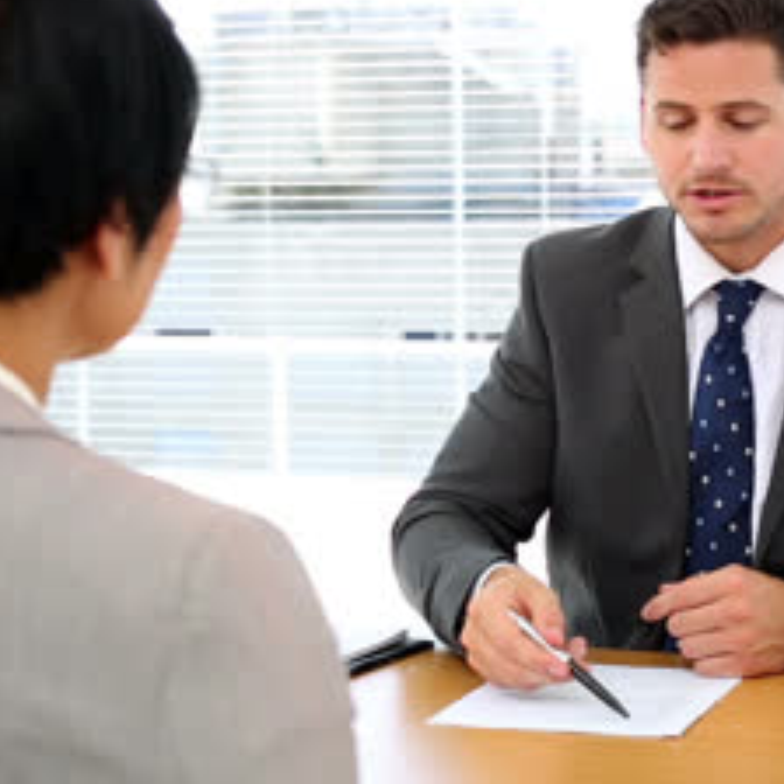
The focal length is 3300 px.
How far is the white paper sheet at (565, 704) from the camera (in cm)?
275.1
